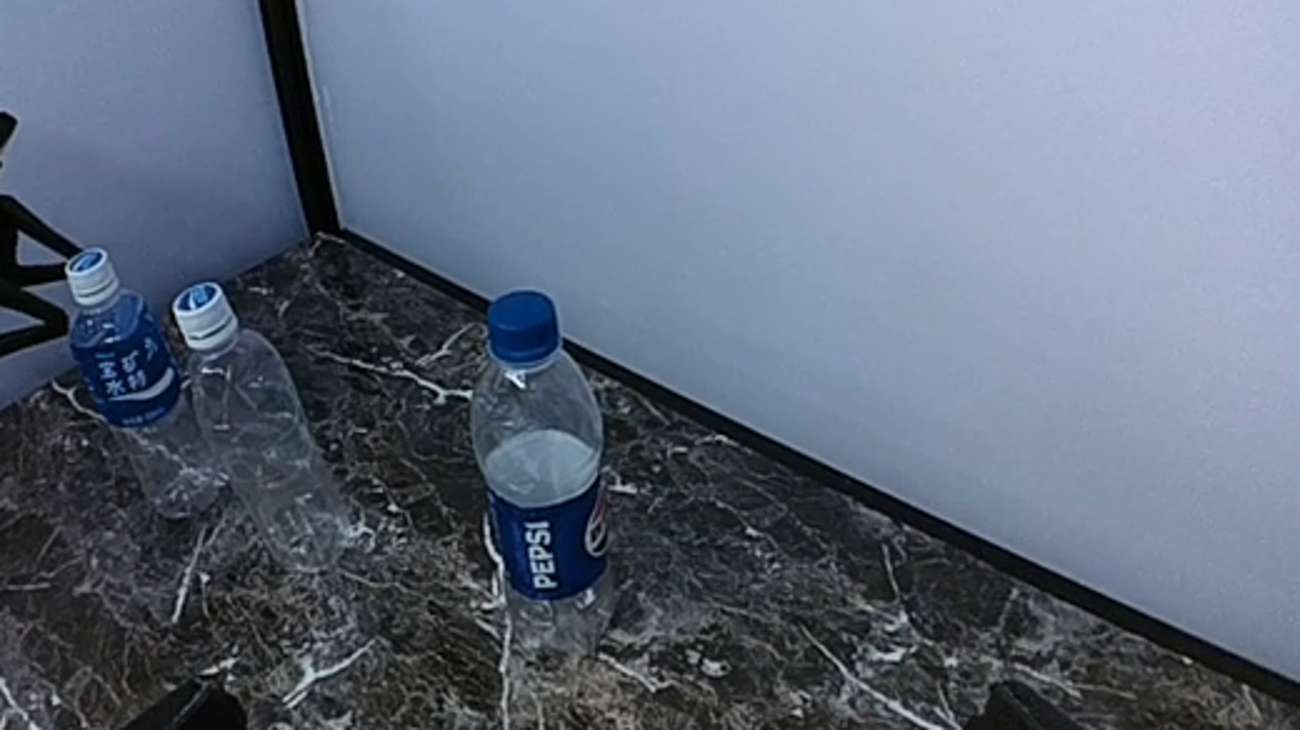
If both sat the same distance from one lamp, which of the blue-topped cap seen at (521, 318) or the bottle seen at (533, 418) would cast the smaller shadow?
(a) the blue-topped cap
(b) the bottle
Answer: (a) the blue-topped cap
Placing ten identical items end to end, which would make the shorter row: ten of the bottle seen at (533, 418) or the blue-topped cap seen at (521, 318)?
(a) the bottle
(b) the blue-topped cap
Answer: (b) the blue-topped cap
